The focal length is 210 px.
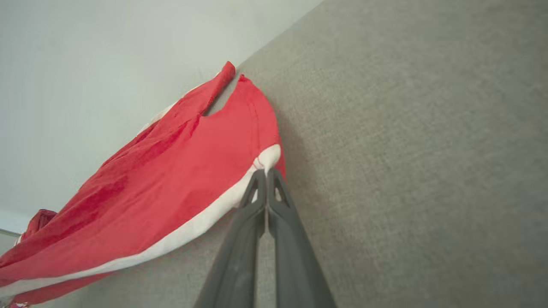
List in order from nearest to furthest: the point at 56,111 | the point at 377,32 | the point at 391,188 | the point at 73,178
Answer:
1. the point at 391,188
2. the point at 377,32
3. the point at 56,111
4. the point at 73,178

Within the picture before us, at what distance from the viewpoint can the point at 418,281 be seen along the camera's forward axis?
0.310ft

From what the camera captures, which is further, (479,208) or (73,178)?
(73,178)

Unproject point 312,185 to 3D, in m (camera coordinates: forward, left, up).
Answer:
(0.151, -0.027, -0.011)

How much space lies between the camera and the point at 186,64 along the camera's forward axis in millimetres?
469

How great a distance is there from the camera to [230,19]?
41.3 centimetres

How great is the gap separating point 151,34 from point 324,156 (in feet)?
1.568

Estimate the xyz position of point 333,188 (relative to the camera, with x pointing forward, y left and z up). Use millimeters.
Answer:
(141, -40, -12)

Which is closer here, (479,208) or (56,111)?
(479,208)

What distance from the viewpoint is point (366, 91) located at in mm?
170

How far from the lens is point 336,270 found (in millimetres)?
115

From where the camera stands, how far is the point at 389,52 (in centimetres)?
18.1

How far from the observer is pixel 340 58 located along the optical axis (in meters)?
0.217

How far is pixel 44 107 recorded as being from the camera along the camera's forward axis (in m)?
0.511

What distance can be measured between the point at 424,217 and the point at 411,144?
46 mm

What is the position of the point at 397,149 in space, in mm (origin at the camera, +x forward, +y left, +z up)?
(131, -77, 13)

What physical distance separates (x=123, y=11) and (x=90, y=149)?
0.431 m

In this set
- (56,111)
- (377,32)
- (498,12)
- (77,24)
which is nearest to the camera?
(498,12)

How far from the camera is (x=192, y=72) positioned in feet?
1.579

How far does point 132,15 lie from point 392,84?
501 mm

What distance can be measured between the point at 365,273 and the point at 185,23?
518 mm

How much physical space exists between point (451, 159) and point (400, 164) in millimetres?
25

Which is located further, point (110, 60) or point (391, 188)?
point (110, 60)
